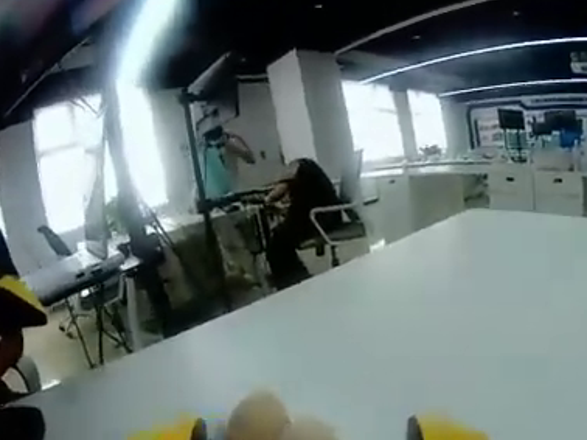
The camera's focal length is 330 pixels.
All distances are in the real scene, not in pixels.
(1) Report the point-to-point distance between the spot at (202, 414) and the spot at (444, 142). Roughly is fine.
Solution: Approx. 6.3 meters.
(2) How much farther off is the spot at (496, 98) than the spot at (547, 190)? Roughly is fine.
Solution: Approx. 3.5 meters.
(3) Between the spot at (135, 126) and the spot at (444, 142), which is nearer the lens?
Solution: The spot at (135, 126).
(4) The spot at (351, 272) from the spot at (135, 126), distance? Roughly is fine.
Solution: Approx. 4.3 meters.
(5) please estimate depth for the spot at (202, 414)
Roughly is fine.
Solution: Approx. 0.2 meters.
